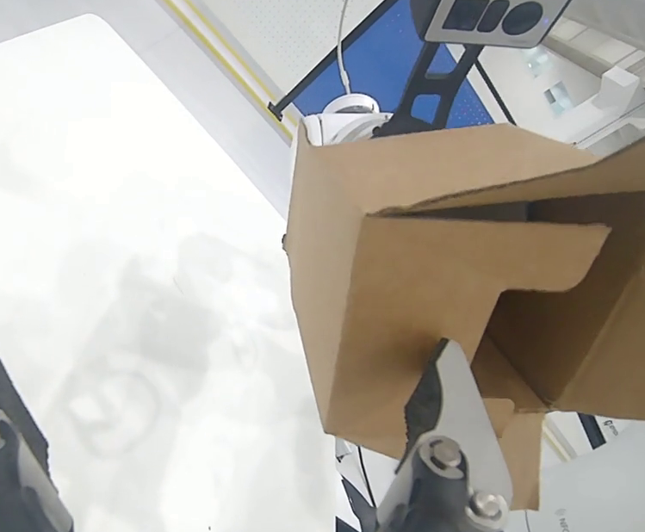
If you measured from the camera, how much farther would pixel 604,531 be than pixel 412,95 in centimeters?
13.7
Say the depth of pixel 94,269. (in centimeters)
34.2
Quick one: depth of pixel 5,143 in centimeters?
32.6
What's the depth to pixel 173,269 in centimeters?
43.9
Is the distance from the camera to pixel 544,3 greater than the distance to pixel 580,44?
no
